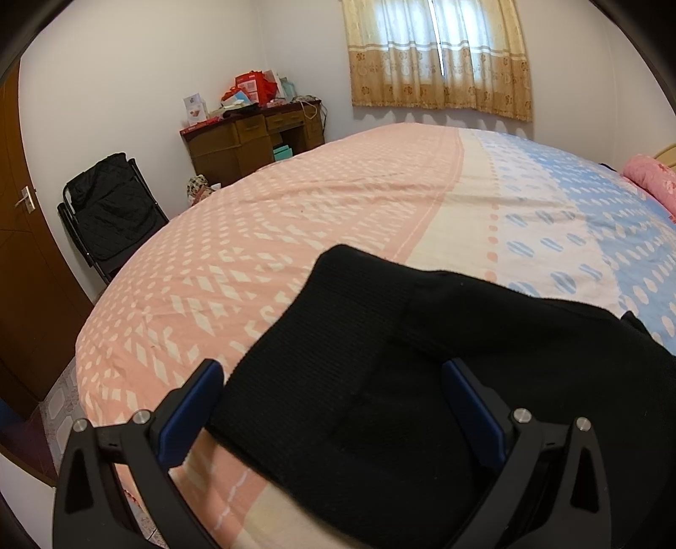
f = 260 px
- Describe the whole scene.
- A bed with a pink, cream and blue patterned sheet fills much of a white-walled room, and a black cloth item lies on it near the gripper. Behind the bed are a wooden desk with various things on top and a window with patterned yellowish curtains. A black folding chair stands on the left near a brown door.
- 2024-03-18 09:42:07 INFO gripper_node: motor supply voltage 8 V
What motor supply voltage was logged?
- 8 V
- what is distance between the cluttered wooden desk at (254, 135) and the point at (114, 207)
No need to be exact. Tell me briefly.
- Looks like 1.00 metres.
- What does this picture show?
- A two-jawed gripper is held over a black piece of fabric lying on a bed in a bedroom.
